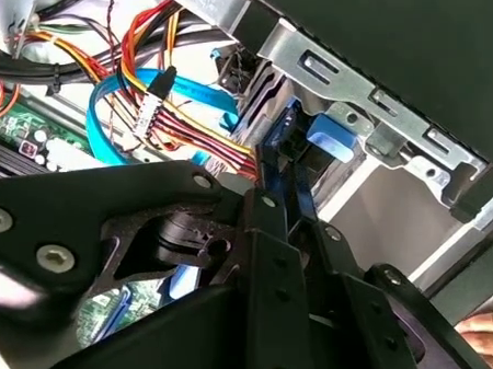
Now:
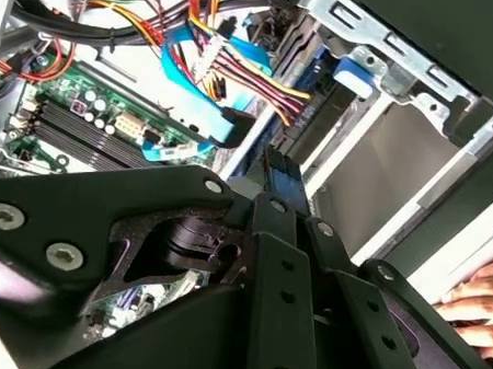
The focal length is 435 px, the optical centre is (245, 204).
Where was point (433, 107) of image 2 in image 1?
[430, 173]
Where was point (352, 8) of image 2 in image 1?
[327, 58]
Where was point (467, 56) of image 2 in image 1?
[473, 118]
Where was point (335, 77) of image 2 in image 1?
[308, 137]
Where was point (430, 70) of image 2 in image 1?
[426, 133]
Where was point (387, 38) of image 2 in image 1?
[372, 95]
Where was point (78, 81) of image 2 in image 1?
[27, 119]
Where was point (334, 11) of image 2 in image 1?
[304, 62]
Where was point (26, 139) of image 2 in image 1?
out of view
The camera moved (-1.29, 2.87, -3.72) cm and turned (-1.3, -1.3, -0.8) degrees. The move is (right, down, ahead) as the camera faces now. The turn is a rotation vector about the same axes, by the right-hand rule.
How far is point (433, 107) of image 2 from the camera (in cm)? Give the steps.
In image 1: (430, 173)
Lens distortion: small
With the camera's turn undone = (430, 173) rotated by (1.3, 1.3, 0.8) degrees = (443, 165)
Shift in y = 165 - 107 = 58 px
Pixels from centre = 165 - 204 = -39 px
Depth = (focal length × move down - pixels from centre × move ahead) / shift = (435 × 2.87 - (-39) × (-3.72)) / 58 = (1248.45 - 145.08) / 58 = 1103.37 / 58 = 19.0 cm
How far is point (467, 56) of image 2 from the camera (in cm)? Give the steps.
In image 1: (473, 118)
Lens distortion: small
With the camera's turn undone = (473, 118) rotated by (1.3, 1.3, 0.8) degrees = (488, 110)
Shift in y = 110 - 56 = 54 px
Pixels from centre = 110 - 204 = -94 px
Depth = (focal length × move down - pixels from centre × move ahead) / shift = (435 × 2.87 - (-94) × (-3.72)) / 54 = (1248.45 - 349.68) / 54 = 898.77 / 54 = 16.6 cm
